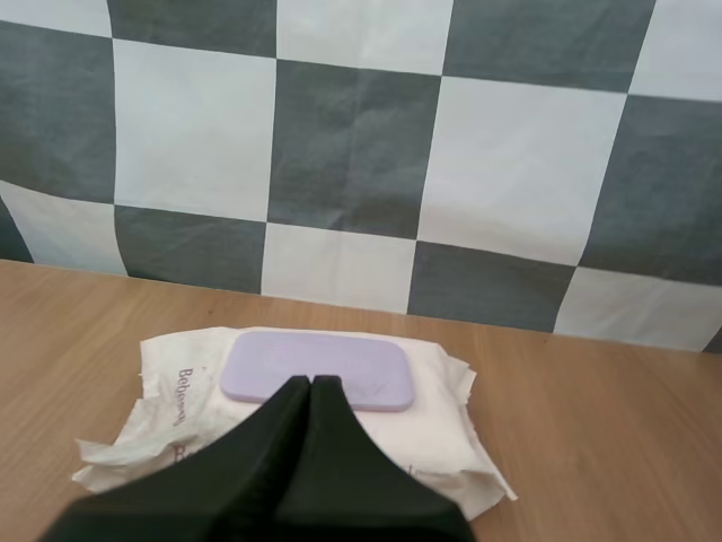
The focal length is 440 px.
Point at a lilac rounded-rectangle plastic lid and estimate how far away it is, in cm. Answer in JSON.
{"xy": [372, 367], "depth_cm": 26.3}
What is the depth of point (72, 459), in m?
0.273
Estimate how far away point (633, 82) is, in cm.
36.2
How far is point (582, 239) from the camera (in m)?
0.410
